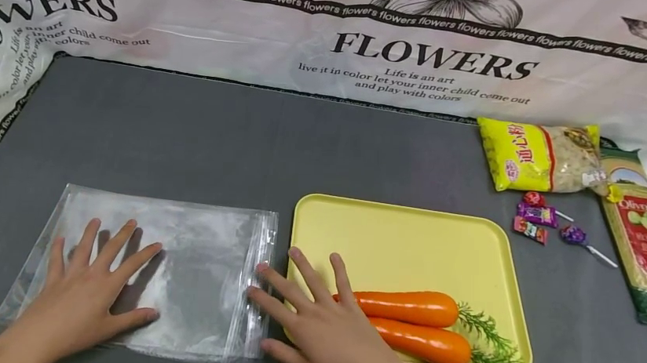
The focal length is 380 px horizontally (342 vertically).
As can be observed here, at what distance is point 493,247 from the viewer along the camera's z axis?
22.89 inches

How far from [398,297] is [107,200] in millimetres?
412

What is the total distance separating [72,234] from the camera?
46.1 centimetres

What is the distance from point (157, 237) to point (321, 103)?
368 millimetres

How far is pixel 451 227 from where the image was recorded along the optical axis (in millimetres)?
574

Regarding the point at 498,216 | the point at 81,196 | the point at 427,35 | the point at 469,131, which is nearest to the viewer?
the point at 81,196

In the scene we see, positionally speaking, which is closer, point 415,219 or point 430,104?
point 415,219

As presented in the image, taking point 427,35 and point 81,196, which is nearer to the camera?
point 81,196

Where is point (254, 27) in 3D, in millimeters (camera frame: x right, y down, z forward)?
(-101, -252, 539)

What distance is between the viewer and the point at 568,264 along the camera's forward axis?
24.35 inches

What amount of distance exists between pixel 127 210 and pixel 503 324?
1.715 ft

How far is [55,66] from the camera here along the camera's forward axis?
1.870ft

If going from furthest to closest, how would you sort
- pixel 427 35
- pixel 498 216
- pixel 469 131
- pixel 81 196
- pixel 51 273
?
pixel 469 131
pixel 498 216
pixel 427 35
pixel 81 196
pixel 51 273

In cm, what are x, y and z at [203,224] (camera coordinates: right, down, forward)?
(-16.7, 6.6, 51.9)

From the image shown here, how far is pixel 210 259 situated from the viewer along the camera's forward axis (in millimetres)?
498

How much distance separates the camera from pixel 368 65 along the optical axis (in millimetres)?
612

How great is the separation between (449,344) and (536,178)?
12.43 inches

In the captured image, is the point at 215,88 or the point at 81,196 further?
the point at 215,88

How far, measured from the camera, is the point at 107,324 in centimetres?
38.1

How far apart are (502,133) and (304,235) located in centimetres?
38.0

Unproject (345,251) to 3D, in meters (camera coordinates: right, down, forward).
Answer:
(0.027, 0.101, 0.518)

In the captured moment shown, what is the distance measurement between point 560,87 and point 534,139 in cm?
9.7

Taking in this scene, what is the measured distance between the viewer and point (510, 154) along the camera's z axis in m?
0.638
